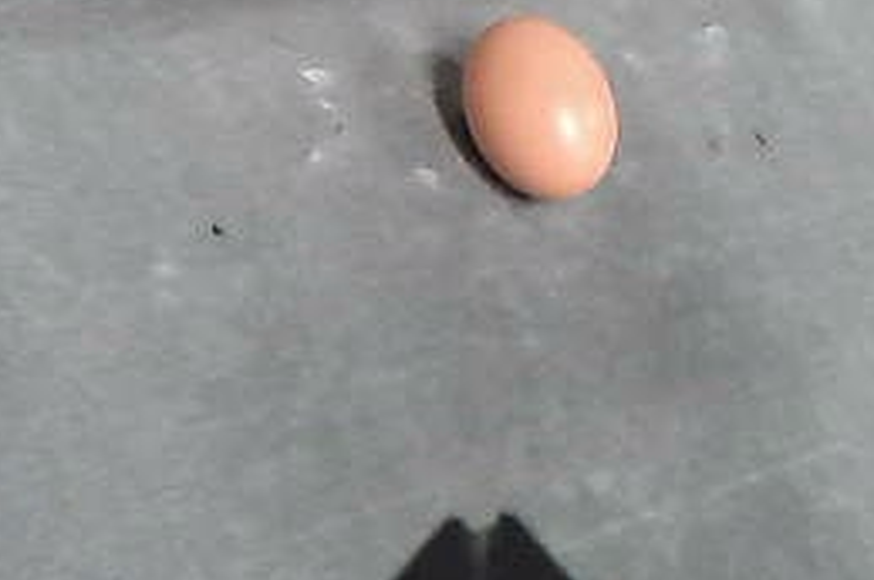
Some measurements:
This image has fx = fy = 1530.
The egg seen at x=538, y=96 is approximately 5 cm in width.
